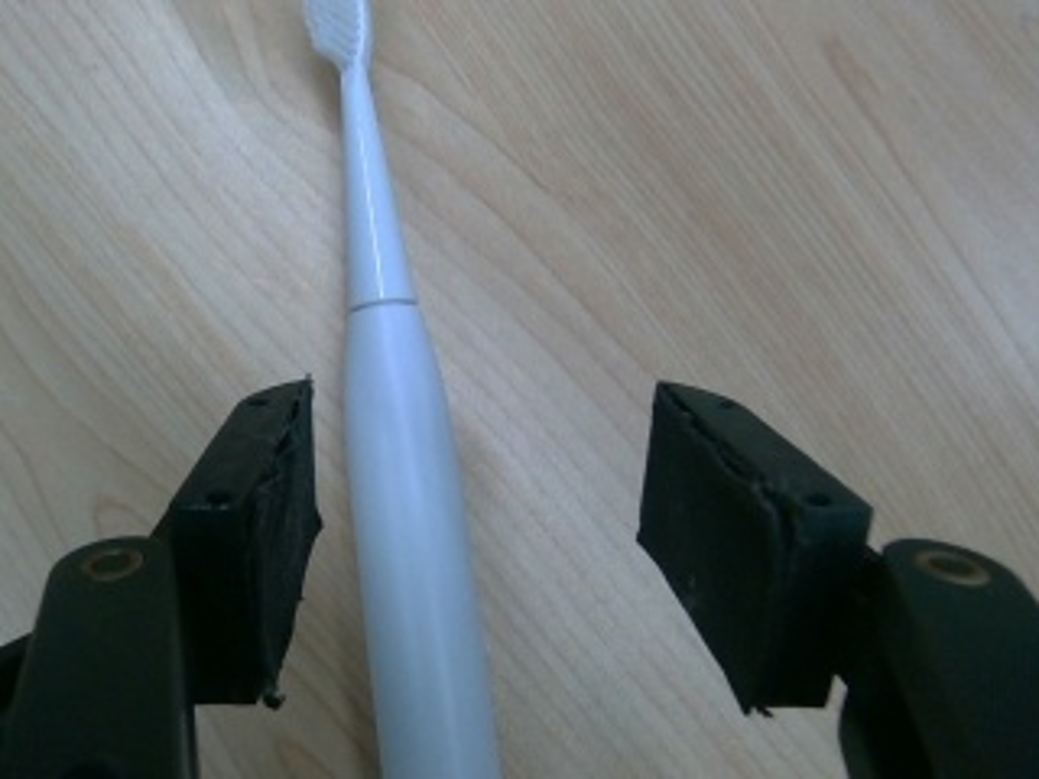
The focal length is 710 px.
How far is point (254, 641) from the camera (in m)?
0.07
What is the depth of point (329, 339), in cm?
17.0
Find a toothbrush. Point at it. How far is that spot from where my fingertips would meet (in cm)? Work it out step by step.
Where the fingertips would meet: at (476, 443), depth: about 11.2 cm
Toothbrush: at (423, 631), depth: about 14.7 cm
Ahead = object depth - fingertip depth = 14.7 - 11.2 = 3.5 cm
Right of the fingertips: about -0.8 cm
Down from the fingertips: about 4.2 cm
Total distance = sqrt(ahead^2 + right^2 + down^2) = sqrt(3.5^2 + (-0.8)^2 + 4.2^2) = 5.5 cm
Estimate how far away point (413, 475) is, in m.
0.15
